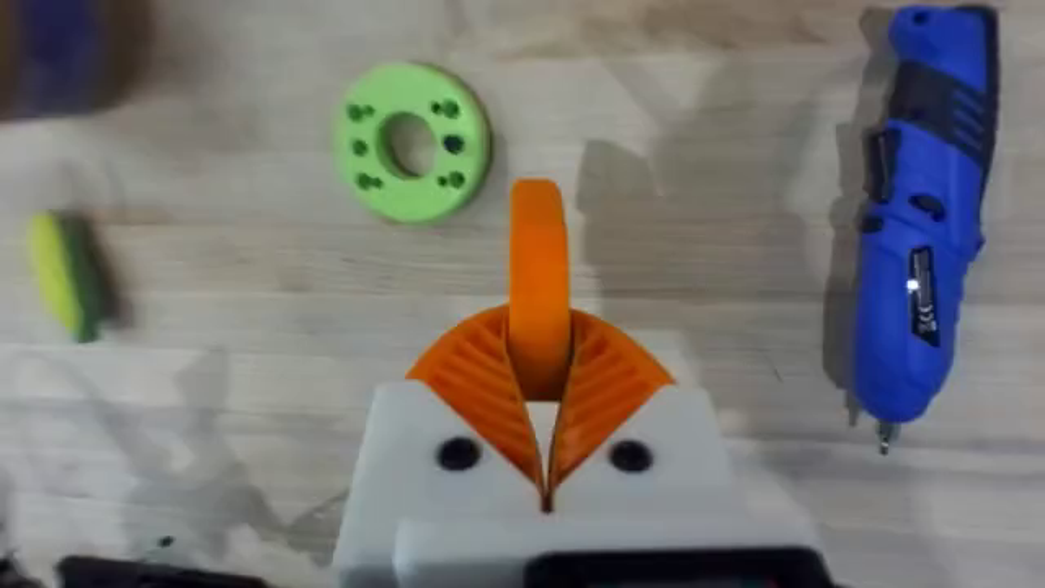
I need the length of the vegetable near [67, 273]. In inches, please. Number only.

3.6

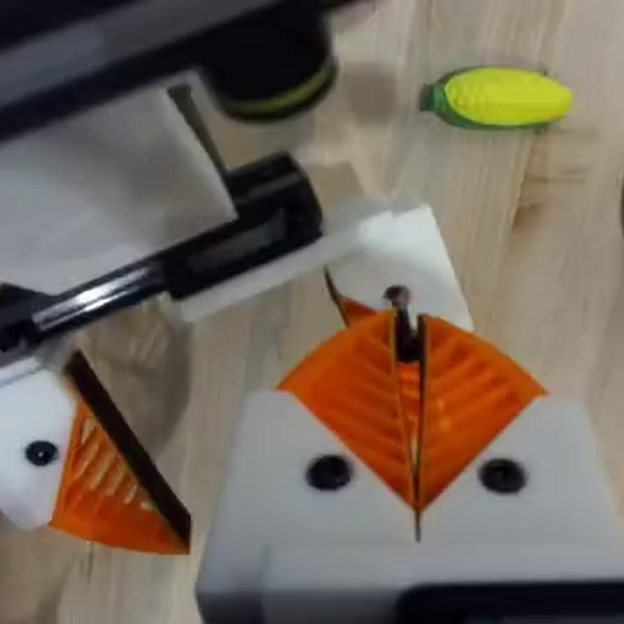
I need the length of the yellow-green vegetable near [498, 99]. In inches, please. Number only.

3.5

